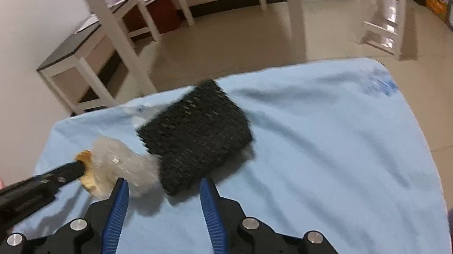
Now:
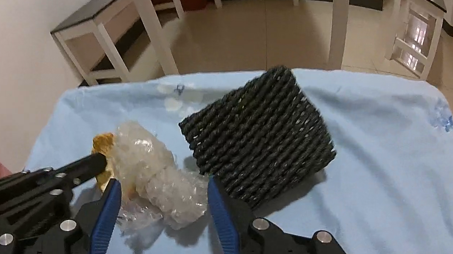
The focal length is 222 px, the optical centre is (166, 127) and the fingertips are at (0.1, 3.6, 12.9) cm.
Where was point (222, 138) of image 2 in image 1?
[166, 136]
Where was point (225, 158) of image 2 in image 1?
[169, 150]
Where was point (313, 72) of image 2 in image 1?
[245, 75]
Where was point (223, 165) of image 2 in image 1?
[168, 155]
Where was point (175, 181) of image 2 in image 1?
[137, 171]
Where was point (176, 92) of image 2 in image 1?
[138, 111]
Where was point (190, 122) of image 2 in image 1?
[143, 128]
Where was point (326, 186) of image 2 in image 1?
[255, 162]
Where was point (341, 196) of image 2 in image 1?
[270, 169]
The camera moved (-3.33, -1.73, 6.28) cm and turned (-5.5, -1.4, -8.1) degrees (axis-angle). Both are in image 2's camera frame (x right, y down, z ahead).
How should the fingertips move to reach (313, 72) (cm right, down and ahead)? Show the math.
Same point in image 1: (245, 75)
Lens distortion: too large to triangulate
Depth by eye ~ 17.1 cm
Right of the camera ~ 13.9 cm
Down from the camera ~ -5.2 cm
Offset = (right, down, depth) - fingertips = (13.9, -5.2, 17.1) - (0.1, 3.6, 12.9) = (13.8, -8.8, 4.2) cm
If I closed now, would that point be between the fingertips? no
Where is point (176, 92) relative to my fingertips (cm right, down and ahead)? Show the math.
Same point in image 1: (138, 111)
Lens distortion: small
With the camera's turn undone = (138, 111) rotated by (5.5, 1.4, 8.1) degrees = (147, 86)
Shift in x = 147 - 176 = -29 px
Pixels from centre = 147 - 166 = -19 px
Depth = (focal length * move right - pixels from centre * move ahead) / shift = (222 * (-3.33) - (-19) * 6.28) / (-29) = (-739.26 - (-119.32)) / (-29) = -619.94 / (-29) = 21.4 cm
Right of the camera = (x - centre x) * depth / focal length = (176 - 166) * 21.4 / 222 = 1.0 cm
Down from the camera = (y - centre y) * depth / focal length = (92 - 127) * 21.4 / 222 = -3.4 cm
Offset = (right, down, depth) - fingertips = (1.0, -3.4, 21.4) - (0.1, 3.6, 12.9) = (0.9, -7.0, 8.5) cm
If I closed now, would that point be between the fingertips? no
